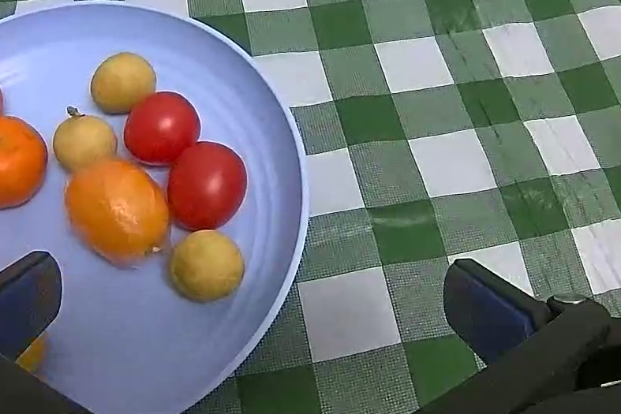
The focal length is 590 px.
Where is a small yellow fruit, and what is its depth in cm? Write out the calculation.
Location: (124, 79)
Edges: (96, 102), (147, 62)
Apparent size = √((147 − 96)² + (102 − 62)²) = 65 px
Physical size ≈ 2.8 cm
Distance = focal length × physical size ÷ apparent size = 590 × 2.8 ÷ 65 = 25.4 cm
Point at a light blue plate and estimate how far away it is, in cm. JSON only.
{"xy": [132, 352], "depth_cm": 19.7}
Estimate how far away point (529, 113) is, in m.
0.259
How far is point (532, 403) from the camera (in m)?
0.062
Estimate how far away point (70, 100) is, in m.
0.266
